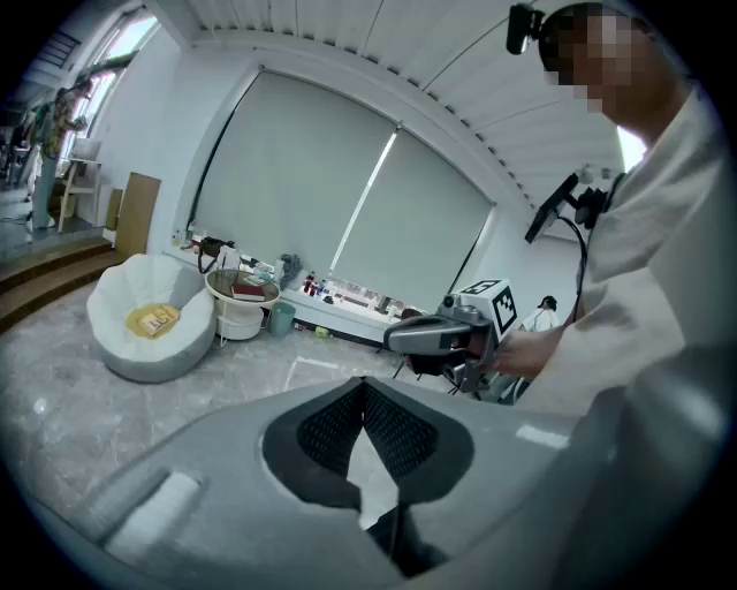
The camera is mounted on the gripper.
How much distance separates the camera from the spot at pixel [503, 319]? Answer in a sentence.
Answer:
The camera is 0.6 ft from the spot at pixel [503, 319].
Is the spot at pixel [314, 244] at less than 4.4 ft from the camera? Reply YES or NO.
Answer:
NO.
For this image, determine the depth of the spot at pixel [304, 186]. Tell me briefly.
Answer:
About 5.1 ft.
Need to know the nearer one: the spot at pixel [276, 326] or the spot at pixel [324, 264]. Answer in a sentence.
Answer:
That's the spot at pixel [276, 326].
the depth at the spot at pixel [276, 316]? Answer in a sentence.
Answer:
It's about 4.9 ft away.
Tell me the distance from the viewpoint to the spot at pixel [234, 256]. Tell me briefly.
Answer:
Maybe 4.8 ft.
